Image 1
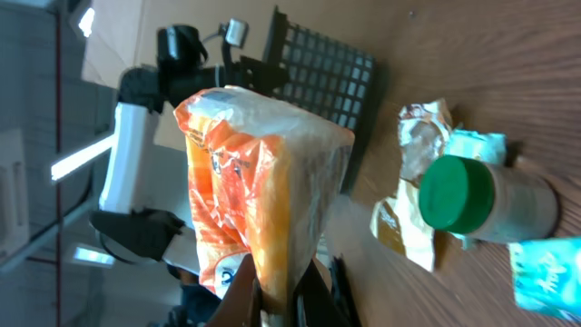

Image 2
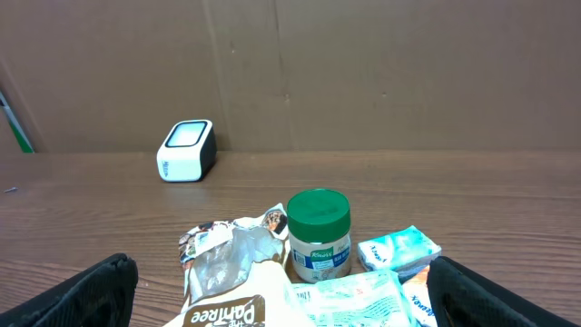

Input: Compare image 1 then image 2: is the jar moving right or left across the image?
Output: left
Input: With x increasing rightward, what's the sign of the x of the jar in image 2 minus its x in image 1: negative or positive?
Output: negative
